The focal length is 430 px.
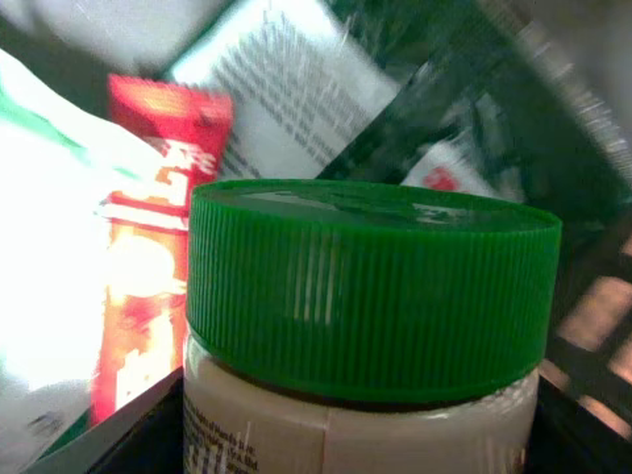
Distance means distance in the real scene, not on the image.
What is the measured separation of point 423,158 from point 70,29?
110 mm

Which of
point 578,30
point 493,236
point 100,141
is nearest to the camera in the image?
point 493,236

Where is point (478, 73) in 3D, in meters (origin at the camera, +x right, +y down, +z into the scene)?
(0.052, -0.053, 0.133)

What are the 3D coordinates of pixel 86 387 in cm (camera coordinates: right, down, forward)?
(-7.1, 4.7, 13.8)

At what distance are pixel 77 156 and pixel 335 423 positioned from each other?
95 mm

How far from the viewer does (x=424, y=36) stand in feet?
0.427

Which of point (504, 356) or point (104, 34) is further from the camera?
point (104, 34)

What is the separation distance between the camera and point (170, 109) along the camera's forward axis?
0.117 meters

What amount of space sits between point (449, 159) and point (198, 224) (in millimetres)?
95

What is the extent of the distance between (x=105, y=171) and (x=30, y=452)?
0.096 metres

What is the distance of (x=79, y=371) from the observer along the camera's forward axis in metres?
0.136

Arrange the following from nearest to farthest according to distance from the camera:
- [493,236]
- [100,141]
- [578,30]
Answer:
[493,236]
[100,141]
[578,30]

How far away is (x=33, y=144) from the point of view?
0.109m

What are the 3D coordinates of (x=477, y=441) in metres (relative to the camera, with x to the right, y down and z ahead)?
(0.023, 0.029, 0.059)

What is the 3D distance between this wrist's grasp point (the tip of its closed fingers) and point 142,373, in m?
0.066

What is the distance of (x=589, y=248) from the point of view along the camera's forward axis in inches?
5.76

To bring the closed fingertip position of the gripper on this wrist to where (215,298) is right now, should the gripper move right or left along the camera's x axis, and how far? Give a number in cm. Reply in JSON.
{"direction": "left", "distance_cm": 2.1}

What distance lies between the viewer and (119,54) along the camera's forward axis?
12.8 cm

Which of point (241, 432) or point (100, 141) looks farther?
point (100, 141)

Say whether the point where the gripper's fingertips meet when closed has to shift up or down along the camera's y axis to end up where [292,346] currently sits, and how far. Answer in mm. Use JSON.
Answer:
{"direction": "up", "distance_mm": 19}

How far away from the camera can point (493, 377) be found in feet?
0.196

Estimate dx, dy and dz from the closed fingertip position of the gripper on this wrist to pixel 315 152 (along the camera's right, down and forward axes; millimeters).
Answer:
(-6, -60, 37)

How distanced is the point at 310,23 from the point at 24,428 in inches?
6.00

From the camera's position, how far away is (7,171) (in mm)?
108

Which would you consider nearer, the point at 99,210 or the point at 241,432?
the point at 241,432

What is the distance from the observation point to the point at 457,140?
136 mm

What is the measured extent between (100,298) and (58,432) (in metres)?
0.048
